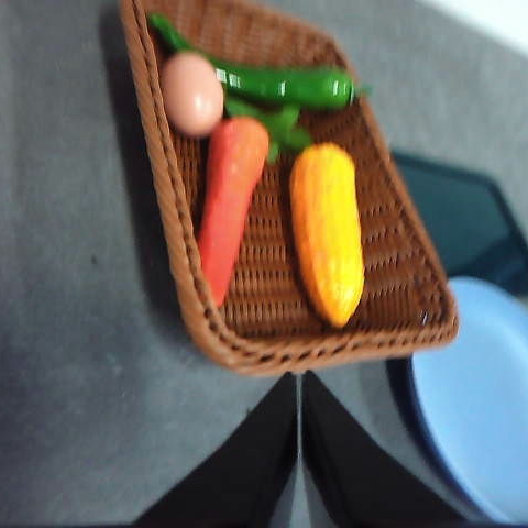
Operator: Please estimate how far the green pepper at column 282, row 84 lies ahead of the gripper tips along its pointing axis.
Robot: 31.3 centimetres
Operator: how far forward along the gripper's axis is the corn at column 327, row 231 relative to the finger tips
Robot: 20.8 centimetres
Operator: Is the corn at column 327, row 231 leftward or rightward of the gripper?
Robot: right
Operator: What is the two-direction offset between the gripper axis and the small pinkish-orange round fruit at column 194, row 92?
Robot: 7.0 centimetres to the left, then 6.2 centimetres up
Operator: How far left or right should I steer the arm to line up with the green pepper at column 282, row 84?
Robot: 1.5 centimetres to the left
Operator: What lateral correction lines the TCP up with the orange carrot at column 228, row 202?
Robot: 4.5 centimetres to the left
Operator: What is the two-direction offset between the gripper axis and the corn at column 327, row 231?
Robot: 1.7 centimetres to the right, then 2.3 centimetres down
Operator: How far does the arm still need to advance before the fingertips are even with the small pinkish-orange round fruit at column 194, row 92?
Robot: 24.2 centimetres
